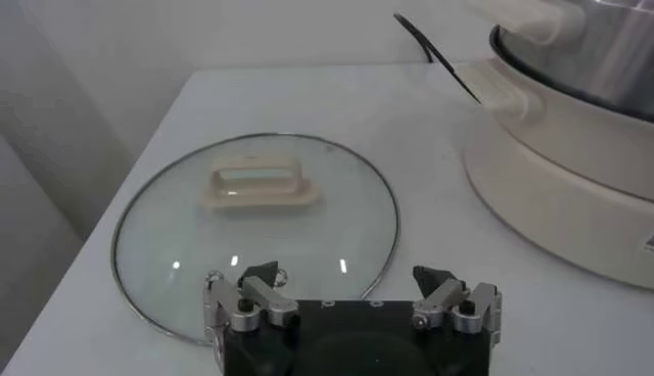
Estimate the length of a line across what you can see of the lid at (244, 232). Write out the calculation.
Real size ≈ 26.8 cm
Edges: (114, 270), (391, 191)
Size in pixels = √((391 - 114)² + (270 - 191)²) = 288 px
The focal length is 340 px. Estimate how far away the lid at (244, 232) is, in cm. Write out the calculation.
Depth = focal length · real size / size in pixels = 340 · 26.8 / 288 = 31.6 cm
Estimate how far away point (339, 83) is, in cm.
55.8
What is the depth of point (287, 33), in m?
0.577
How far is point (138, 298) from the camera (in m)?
0.266
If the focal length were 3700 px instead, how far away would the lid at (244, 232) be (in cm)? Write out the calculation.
Depth = focal length · real size / size in pixels = 3700 · 26.8 / 288 = 344.3 cm
